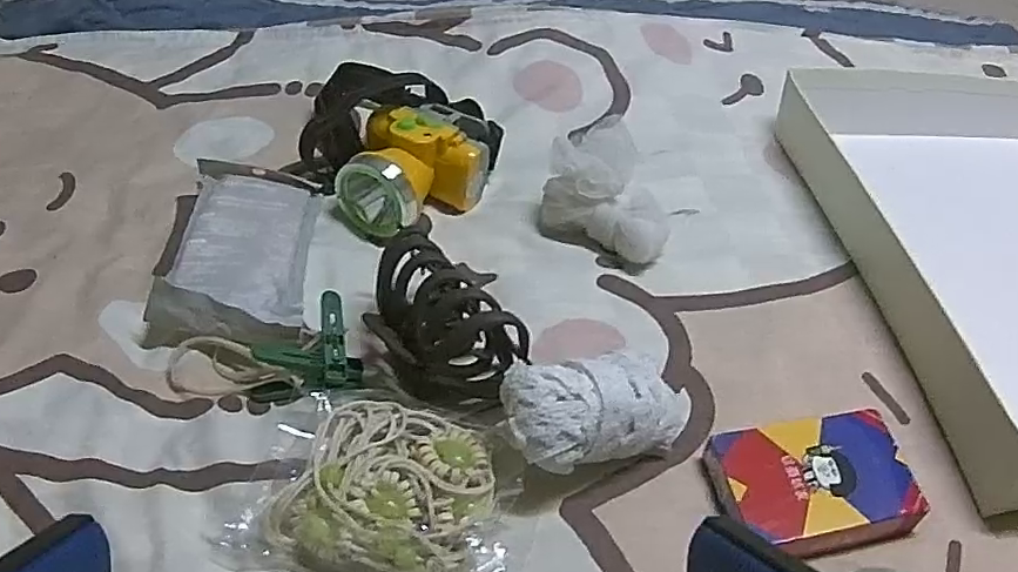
Question: Getting the green clip at pixel column 325, row 362 to the crumpled white bag at pixel column 607, row 203 means moving it which way on screen, right or left?
a. left b. right
Answer: b

Question: To reach the yellow headlamp, which way would the grey packet need to slide across the image, right or left?
a. left b. right
Answer: b

Question: For the red card box at pixel column 818, row 482, the stationary target, which direction must the grey packet be moved horizontally in the image?
a. right b. left
Answer: a

Question: hey, in this photo is the red card box at pixel column 818, row 482 on the left or right side of the dark coiled hair clip at pixel column 443, row 327?
a. left b. right
Answer: b

Question: To get to the red card box at pixel column 818, row 482 in this view, which way must the white yarn roll slide, left or right?
a. left b. right
Answer: b

